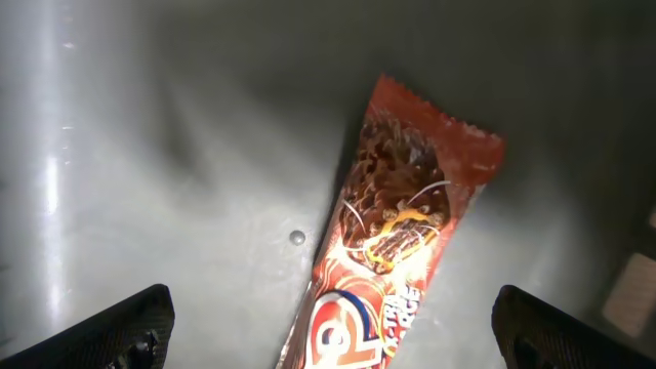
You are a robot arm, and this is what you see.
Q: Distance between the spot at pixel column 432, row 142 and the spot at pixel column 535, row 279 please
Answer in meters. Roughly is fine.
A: 0.07 m
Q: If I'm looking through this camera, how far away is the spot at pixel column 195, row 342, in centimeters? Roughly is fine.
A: 16 cm
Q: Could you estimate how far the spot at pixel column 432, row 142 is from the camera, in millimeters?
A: 116 mm
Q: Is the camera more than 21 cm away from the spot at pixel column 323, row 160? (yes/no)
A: no
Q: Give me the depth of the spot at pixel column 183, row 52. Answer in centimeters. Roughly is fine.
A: 12 cm
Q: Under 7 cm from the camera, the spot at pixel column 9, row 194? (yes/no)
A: no
